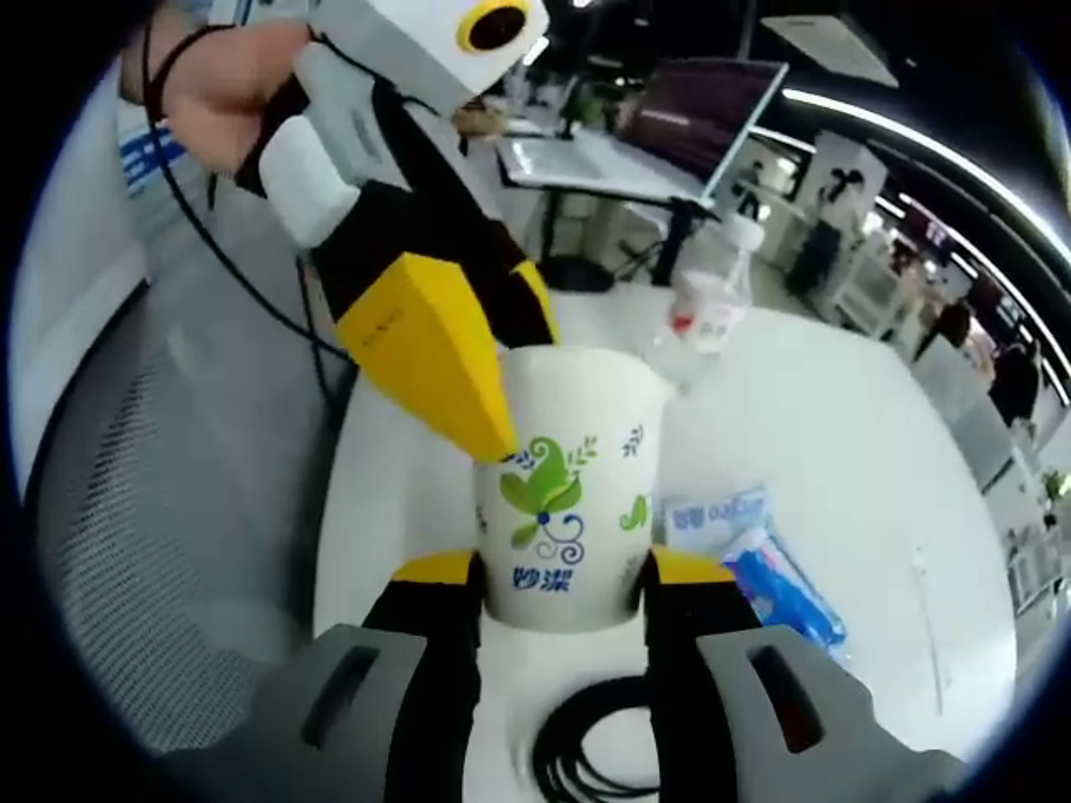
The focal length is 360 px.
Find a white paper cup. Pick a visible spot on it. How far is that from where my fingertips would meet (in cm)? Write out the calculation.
Where the fingertips would meet: at (583, 536), depth ≈ 12.8 cm
White paper cup: at (566, 477), depth ≈ 9.0 cm
Forward = object depth - fingertip depth = 9.0 - 12.8 = -3.8 cm
Right of the fingertips ≈ -0.8 cm
Down from the fingertips ≈ -3.3 cm
Total distance = sqrt(forward^2 + right^2 + down^2) = sqrt((-3.8)^2 + (-0.8)^2 + (-3.3)^2) = 5.1 cm
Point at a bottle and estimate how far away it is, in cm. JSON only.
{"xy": [712, 296], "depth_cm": 25.0}
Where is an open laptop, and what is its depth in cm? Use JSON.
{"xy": [671, 127], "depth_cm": 42.0}
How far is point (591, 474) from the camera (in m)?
0.091
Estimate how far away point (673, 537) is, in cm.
21.2
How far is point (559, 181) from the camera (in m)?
0.331
